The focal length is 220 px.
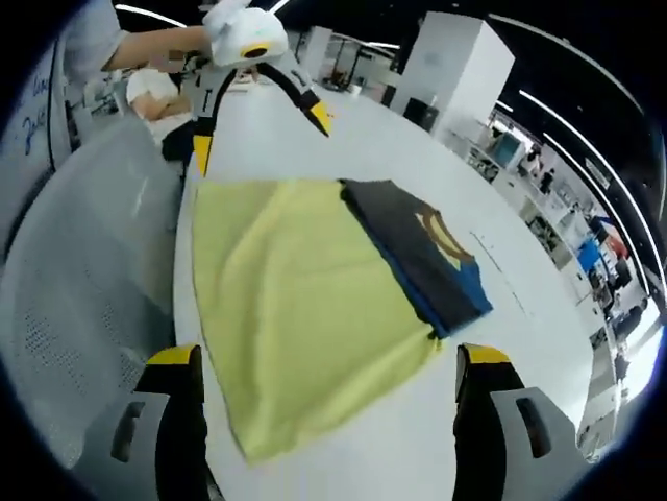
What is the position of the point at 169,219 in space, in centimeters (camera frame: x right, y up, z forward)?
(-22.8, 4.6, 25.4)

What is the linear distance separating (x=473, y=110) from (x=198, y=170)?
334.8cm

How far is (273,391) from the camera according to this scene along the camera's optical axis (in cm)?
15.8

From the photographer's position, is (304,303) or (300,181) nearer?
(304,303)

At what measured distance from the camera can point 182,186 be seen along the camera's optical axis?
302 millimetres

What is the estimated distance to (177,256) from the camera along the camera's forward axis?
21.9cm

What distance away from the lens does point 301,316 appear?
0.707 feet

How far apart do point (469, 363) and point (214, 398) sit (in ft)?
0.628

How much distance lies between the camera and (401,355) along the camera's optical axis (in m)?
0.207

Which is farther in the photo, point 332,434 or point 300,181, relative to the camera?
point 300,181

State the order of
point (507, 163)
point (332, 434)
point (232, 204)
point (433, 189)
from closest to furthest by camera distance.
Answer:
point (332, 434) < point (232, 204) < point (433, 189) < point (507, 163)

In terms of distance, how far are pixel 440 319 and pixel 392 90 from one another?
12.454 ft

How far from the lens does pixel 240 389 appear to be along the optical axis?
152 mm

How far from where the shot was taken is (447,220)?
0.436m

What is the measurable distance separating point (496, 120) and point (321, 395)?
22.779 ft

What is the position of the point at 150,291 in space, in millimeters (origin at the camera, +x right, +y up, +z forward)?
(-196, -44, 182)

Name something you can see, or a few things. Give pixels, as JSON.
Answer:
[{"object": "pale grey perforated chair shell", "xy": [82, 303]}]

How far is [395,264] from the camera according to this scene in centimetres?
29.4
